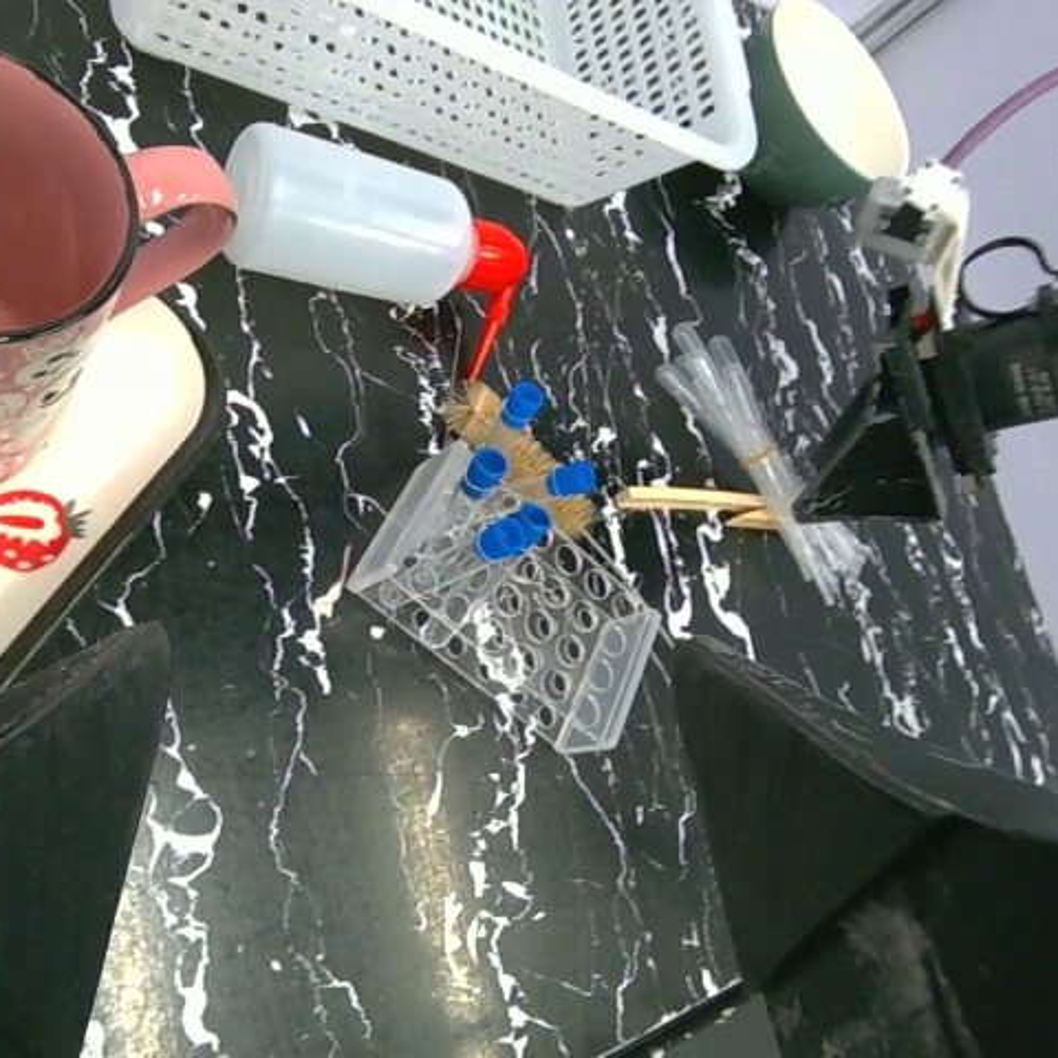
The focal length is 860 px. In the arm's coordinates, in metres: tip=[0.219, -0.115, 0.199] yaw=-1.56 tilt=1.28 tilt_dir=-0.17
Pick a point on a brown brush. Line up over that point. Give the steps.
Brown brush: pixel (472, 406)
Going straight down, the gripper lands at: (138, 751)
Gap right in the image ~ 0.129 m
Gap up in the image ~ 0.168 m
Image right, in the arm's axes = (cos(yaw), sin(yaw)) = (cos(-1.56), sin(-1.56)) = (0.011, -1.000)
Image up, in the arm's axes = (-sin(yaw), cos(yaw)) = (1.000, 0.011)
Move = gap right * image right + gap up * image up = 0.129 * (0.011, -1.000) + 0.168 * (1.000, 0.011) = (0.169, -0.127) m
Target = tip + move = (0.219, -0.115) + (0.169, -0.127) = (0.388, -0.242) m
Distance to move = sqrt(0.169**2 + (-0.127)**2) = 0.211 m
Already lined up (within 0.02 m)? 0.211 >= 0.02, so no
